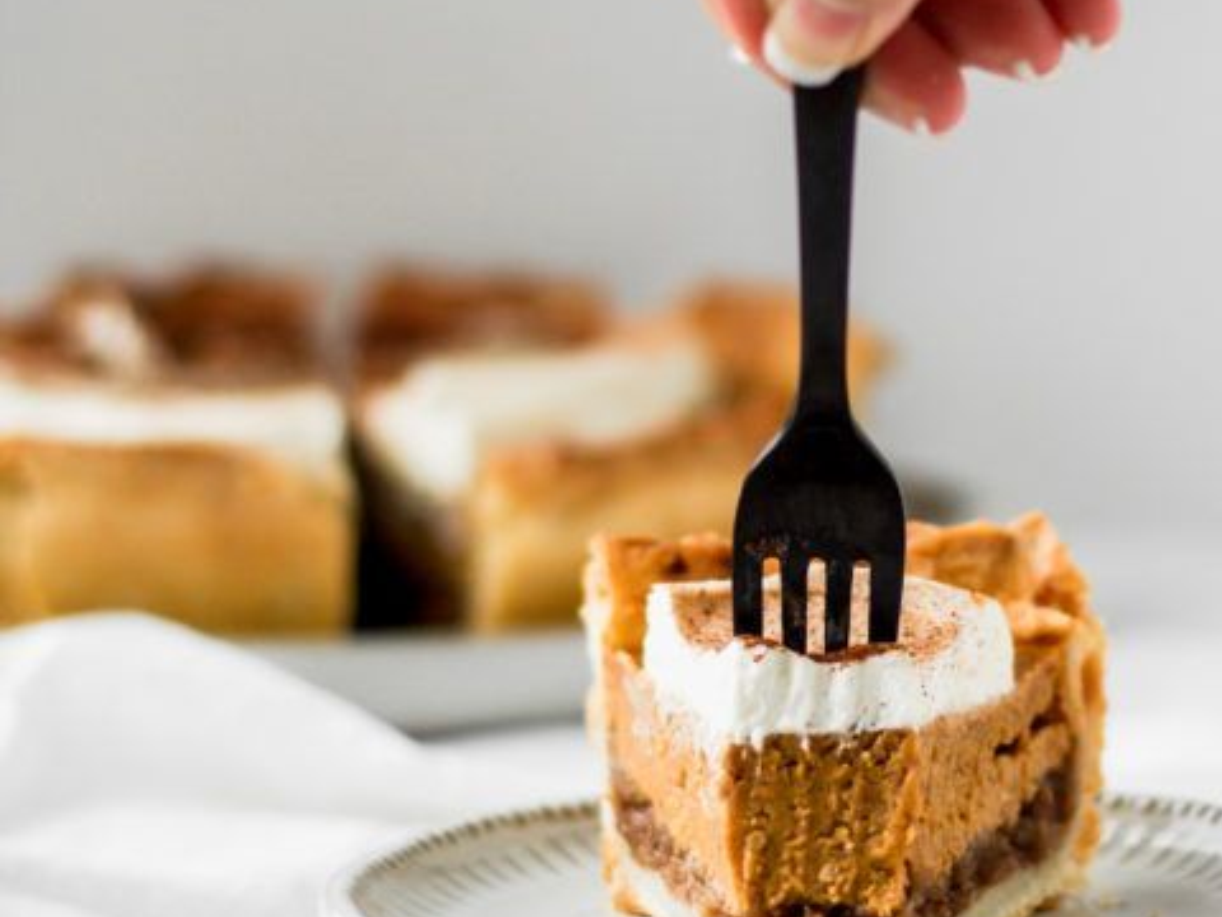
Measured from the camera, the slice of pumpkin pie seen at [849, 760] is 67 centimetres away.
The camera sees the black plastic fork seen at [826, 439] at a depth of 69 centimetres.
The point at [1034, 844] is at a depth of 72 centimetres.
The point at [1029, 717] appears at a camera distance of 72 centimetres.
